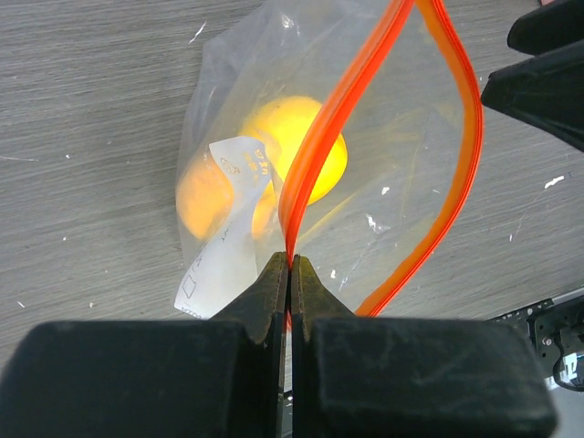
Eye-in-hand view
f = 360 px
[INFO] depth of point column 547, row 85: 126 millimeters
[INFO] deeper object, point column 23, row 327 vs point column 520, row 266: point column 520, row 266
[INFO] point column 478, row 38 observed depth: 394 millimeters
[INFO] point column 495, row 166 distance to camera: 420 millimeters
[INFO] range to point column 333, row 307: 89 millimeters
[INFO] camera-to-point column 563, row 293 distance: 472 millimeters
